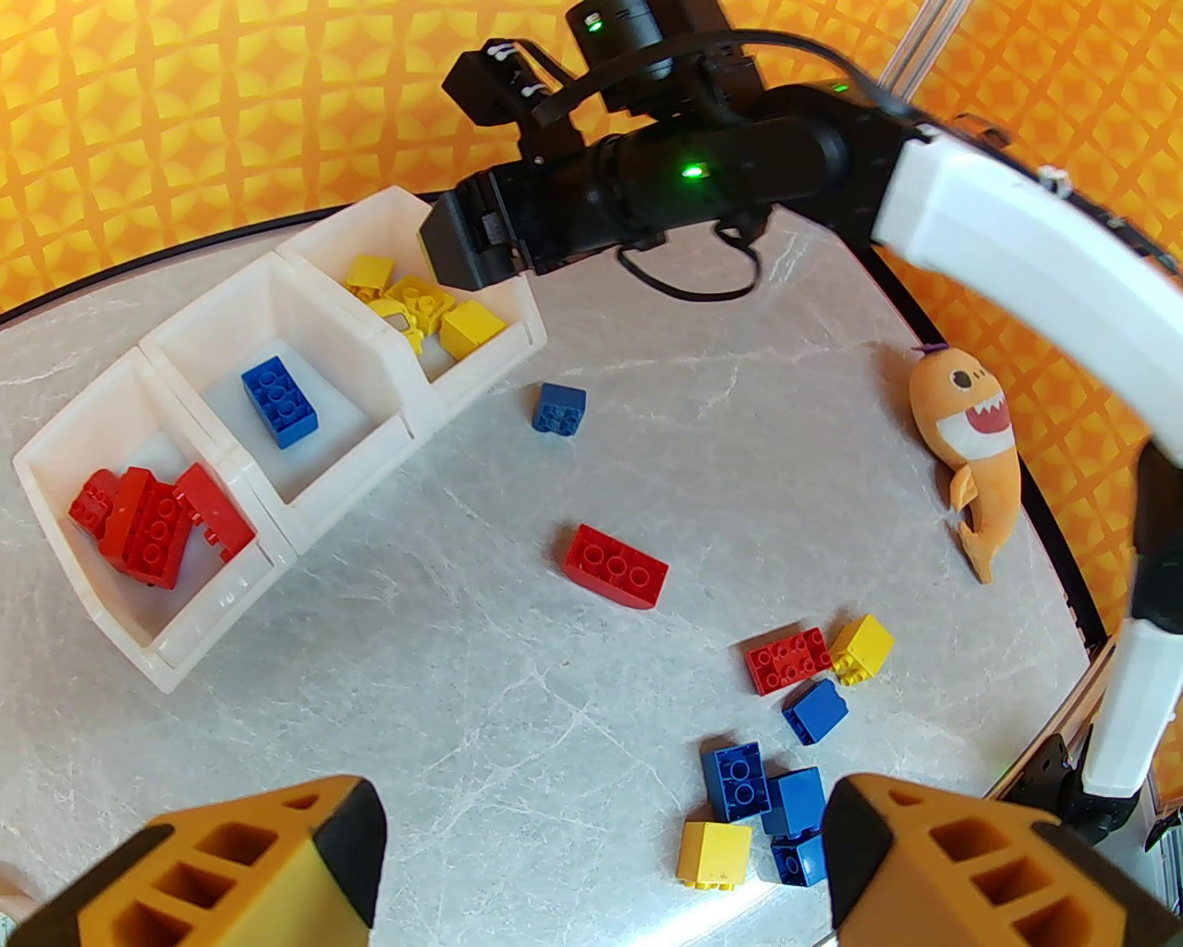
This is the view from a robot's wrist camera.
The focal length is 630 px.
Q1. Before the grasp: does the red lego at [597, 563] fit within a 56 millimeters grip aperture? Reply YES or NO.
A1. YES

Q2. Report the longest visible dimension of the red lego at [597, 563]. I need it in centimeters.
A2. roughly 6.4 centimeters

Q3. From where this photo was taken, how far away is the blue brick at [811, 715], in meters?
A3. roughly 0.381 meters

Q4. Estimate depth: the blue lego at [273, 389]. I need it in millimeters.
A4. roughly 383 millimeters

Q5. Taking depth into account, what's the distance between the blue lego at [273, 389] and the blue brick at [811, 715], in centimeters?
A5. roughly 43.0 centimeters

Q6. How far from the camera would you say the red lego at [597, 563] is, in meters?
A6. roughly 0.390 meters

